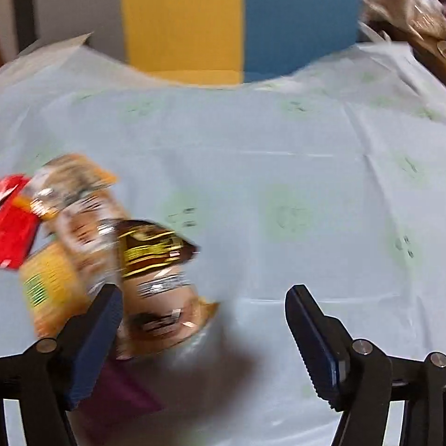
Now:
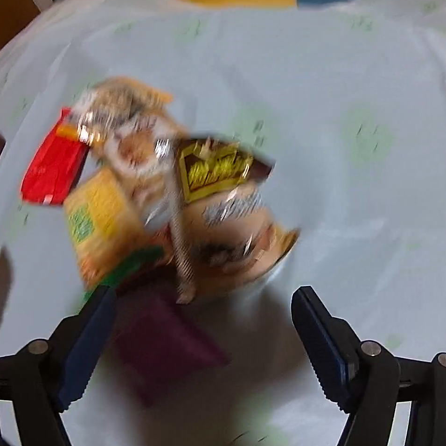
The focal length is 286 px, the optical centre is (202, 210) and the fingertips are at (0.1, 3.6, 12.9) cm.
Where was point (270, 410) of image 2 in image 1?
out of view
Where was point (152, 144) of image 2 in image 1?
[97, 224]
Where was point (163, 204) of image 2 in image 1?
[105, 277]
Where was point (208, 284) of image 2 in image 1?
[142, 346]
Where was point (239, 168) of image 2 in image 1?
[169, 250]
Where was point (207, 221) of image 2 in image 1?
[141, 293]
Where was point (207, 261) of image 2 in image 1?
[141, 326]
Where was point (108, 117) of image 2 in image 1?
[60, 194]
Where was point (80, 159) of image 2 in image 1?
[33, 230]
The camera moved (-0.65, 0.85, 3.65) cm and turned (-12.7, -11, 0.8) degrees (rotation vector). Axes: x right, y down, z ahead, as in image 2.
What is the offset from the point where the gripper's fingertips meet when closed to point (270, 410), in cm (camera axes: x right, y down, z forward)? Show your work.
In image 1: out of view, so can't triangulate
Depth ~ 13.4 cm
Right of the camera ~ 4.0 cm
Down from the camera ~ 11.7 cm
From the fingertips = (right, down, depth) - fingertips = (4.0, 11.7, 13.4) - (0.1, 3.6, 12.9) = (3.9, 8.1, 0.5) cm
Between the fingers? no
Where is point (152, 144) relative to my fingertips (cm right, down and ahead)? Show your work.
In image 1: (97, 224)
Lens distortion: too large to triangulate
Depth ~ 21.1 cm
Right of the camera ~ -3.8 cm
Down from the camera ~ -5.0 cm
From the fingertips = (right, down, depth) - fingertips = (-3.8, -5.0, 21.1) - (0.1, 3.6, 12.9) = (-3.9, -8.6, 8.2) cm
Between the fingers? no
